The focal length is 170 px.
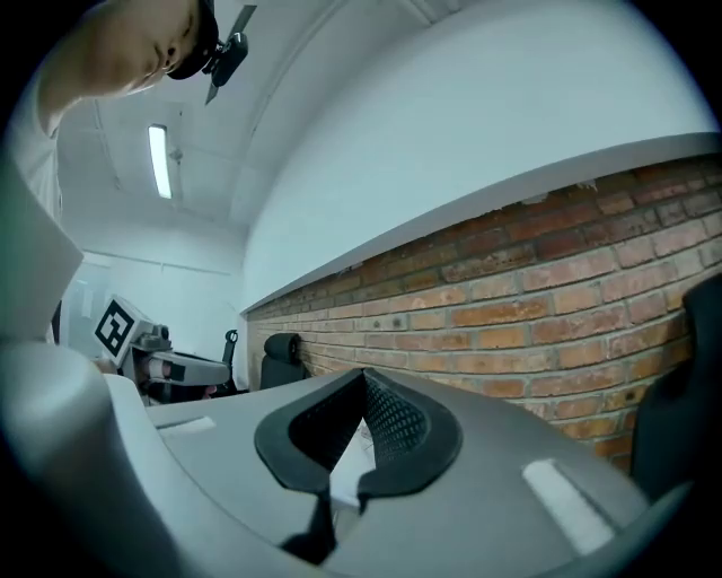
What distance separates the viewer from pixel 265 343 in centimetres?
103.3

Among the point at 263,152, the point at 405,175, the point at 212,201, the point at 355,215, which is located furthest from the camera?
the point at 212,201

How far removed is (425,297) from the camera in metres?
0.461

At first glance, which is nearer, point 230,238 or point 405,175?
point 405,175

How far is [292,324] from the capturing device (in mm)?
1107

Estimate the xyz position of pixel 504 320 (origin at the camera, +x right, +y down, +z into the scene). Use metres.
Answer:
(0.323, 0.079, 0.310)

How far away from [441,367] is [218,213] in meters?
3.844

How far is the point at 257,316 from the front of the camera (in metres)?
1.984

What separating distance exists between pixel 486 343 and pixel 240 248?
3.800m

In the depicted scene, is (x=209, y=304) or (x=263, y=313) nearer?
(x=263, y=313)

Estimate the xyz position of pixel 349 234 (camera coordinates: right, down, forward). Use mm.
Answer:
(-37, -160, 524)

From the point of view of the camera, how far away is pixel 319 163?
0.814 m

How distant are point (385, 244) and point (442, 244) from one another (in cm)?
16.3

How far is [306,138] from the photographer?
1.182 metres

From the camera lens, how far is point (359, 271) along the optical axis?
676 mm

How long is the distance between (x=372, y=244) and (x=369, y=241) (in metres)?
0.020

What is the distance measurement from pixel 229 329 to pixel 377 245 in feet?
10.703

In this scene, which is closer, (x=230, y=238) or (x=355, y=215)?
(x=355, y=215)

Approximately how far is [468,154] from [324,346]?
0.878 m

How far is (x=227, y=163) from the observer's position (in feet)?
5.133

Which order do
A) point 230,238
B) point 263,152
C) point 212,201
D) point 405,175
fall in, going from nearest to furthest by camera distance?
point 405,175, point 263,152, point 212,201, point 230,238

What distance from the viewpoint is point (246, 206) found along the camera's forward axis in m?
2.407

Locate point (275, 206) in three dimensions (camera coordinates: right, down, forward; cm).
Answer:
(-79.4, -73.8, 141.1)
